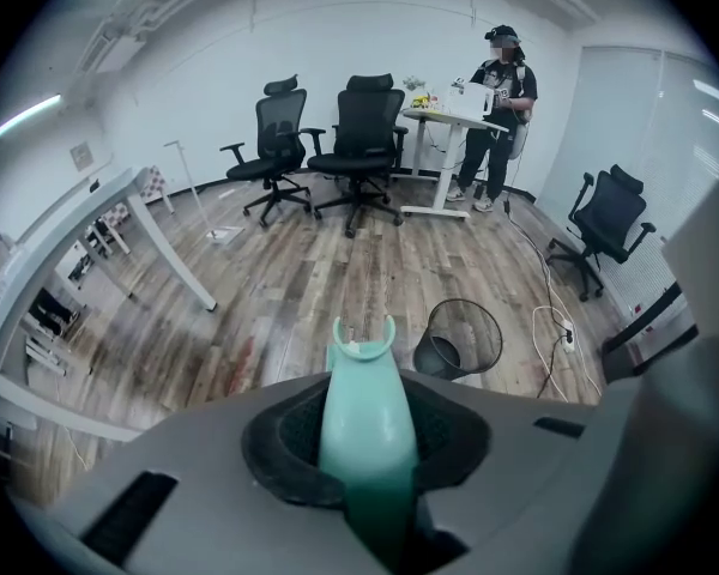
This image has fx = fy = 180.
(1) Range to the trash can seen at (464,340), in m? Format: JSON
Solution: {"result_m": 0.712}
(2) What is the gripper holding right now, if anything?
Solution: Nothing
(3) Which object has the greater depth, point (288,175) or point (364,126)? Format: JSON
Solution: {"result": "point (288,175)"}
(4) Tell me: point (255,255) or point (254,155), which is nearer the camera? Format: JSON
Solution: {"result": "point (255,255)"}
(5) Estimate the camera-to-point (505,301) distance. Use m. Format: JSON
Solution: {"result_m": 0.834}
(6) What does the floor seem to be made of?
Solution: Wood or wood-look planks
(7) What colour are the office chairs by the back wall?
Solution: Black
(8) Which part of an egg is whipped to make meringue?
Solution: The egg white
